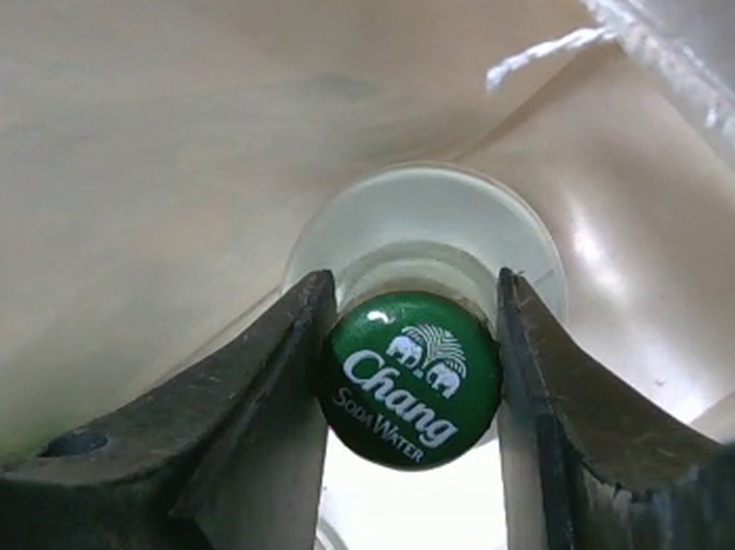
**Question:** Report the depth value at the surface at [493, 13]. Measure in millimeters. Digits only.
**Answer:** 140

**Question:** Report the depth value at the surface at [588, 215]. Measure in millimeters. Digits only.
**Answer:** 270

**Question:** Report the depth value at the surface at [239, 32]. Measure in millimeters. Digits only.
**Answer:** 107

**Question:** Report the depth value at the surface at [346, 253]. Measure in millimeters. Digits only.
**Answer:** 163

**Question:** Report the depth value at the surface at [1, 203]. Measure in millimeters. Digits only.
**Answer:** 164

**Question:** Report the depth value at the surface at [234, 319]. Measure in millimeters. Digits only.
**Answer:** 317

